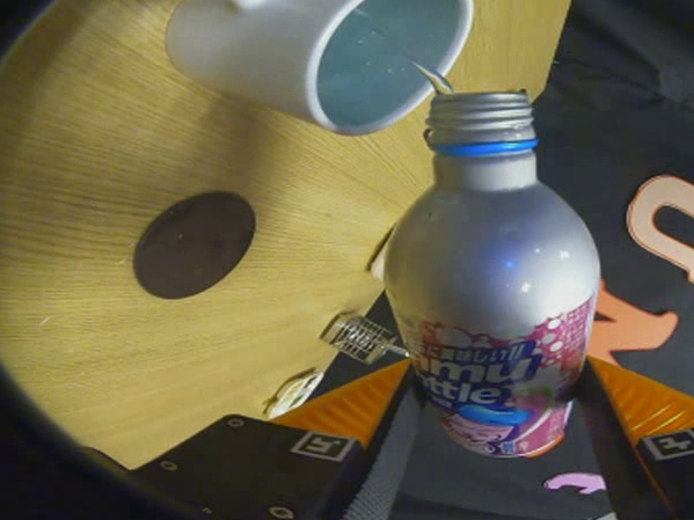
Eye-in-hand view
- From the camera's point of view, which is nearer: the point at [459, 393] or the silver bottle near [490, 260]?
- The silver bottle near [490, 260].
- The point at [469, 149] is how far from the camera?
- 8.2 centimetres.
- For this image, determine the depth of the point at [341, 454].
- 7.8 centimetres.
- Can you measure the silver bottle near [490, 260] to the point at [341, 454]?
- 6.6 centimetres.
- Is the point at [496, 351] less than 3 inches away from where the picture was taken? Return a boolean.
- False
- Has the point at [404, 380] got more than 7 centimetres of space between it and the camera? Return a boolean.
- True
